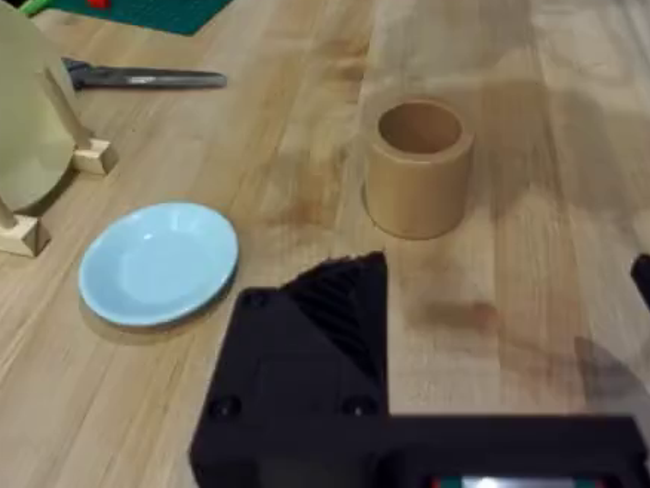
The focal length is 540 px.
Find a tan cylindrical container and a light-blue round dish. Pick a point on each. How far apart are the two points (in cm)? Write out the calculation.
Tan cylindrical container: at (420, 166), depth ~ 26.5 cm
Light-blue round dish: at (161, 263), depth ~ 28.5 cm
Gap in the image plane ~ 14.4 cm
Depth gap = 28.5 - 26.5 = 2.0 cm
Straight-line distance = sqrt(gap in the image plane**2 + depth gap**2) = sqrt(14.4**2 + 2.0**2) = 14.5 cm
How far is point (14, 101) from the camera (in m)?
0.290
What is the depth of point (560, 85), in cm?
40.5
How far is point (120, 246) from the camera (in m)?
0.287
